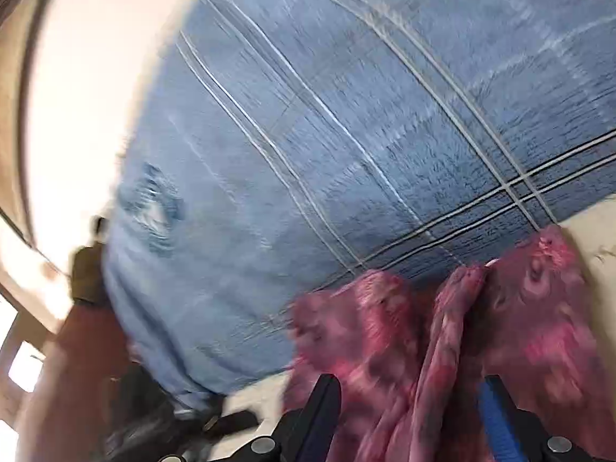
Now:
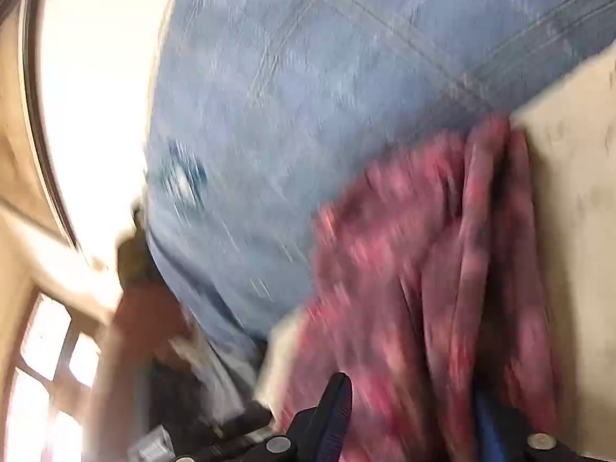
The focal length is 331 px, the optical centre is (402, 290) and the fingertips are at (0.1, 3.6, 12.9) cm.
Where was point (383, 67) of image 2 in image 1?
[432, 139]
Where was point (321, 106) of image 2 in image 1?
[341, 166]
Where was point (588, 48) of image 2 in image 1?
out of view
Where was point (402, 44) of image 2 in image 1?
[462, 117]
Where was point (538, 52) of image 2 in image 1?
[603, 165]
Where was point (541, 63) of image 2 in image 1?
[603, 176]
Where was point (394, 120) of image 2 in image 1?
[427, 201]
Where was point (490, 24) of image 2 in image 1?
[561, 122]
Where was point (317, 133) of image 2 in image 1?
[329, 194]
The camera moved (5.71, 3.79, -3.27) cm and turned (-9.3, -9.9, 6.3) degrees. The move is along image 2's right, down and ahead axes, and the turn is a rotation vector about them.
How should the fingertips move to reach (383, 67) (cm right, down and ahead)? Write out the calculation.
Same point in image 1: (432, 139)
Lens distortion: significant, but it mostly cancels in the depth
Without the rotation = (432, 139) rotated by (9.3, 9.9, -6.3) degrees = (475, 56)
Shift in x = 475 - 383 = 92 px
Pixels from centre = 475 - 402 = 73 px
Depth = (focal length · move right - pixels from centre · move ahead) / shift = (331 · 5.71 - 73 · (-3.27)) / 92 = (1890.01 - (-238.71)) / 92 = 2128.72 / 92 = 23.1 cm
Right of the camera ≈ -1.6 cm
Down from the camera ≈ -18.6 cm
Offset = (right, down, depth) - fingertips = (-1.6, -18.6, 23.1) - (0.1, 3.6, 12.9) = (-1.7, -22.2, 10.2) cm
Between the fingers? no
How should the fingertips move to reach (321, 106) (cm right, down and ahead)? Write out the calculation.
Same point in image 1: (341, 166)
Lens distortion: too large to triangulate
Estimated depth ≈ 27.0 cm
Right of the camera ≈ -7.6 cm
Down from the camera ≈ -17.3 cm
Offset = (right, down, depth) - fingertips = (-7.6, -17.3, 27.0) - (0.1, 3.6, 12.9) = (-7.7, -20.9, 14.1) cm
Between the fingers? no
